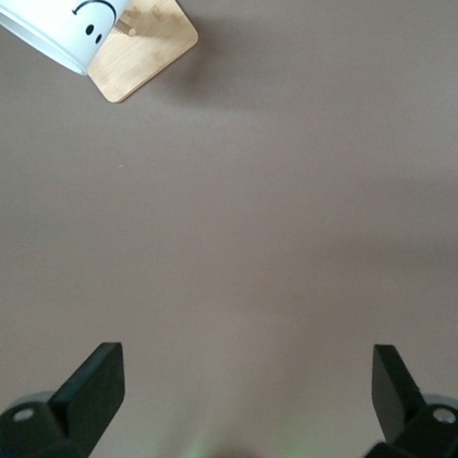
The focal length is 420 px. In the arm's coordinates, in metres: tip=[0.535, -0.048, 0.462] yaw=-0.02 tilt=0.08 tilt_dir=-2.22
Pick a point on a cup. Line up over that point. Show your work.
Cup: pixel (53, 0)
Spot straight below the gripper: (283, 200)
Offset right in the picture ~ -0.160 m
Offset up in the picture ~ 0.195 m
Picture right, in the arm's axes = (cos(yaw), sin(yaw)) = (cos(-0.02), sin(-0.02)) = (1.000, -0.020)
Picture up, in the arm's axes = (-sin(yaw), cos(yaw)) = (0.020, 1.000)
Move = offset right * picture right + offset up * picture up = -0.160 * (1.000, -0.020) + 0.195 * (0.020, 1.000) = (-0.156, 0.198) m
New position = tip + move = (0.535, -0.048) + (-0.156, 0.198) = (0.379, 0.150) m
Distance to move = sqrt((-0.156)**2 + 0.198**2) = 0.252 m
Lined up to begin with (within 0.02 m)? 0.252 >= 0.02, so no
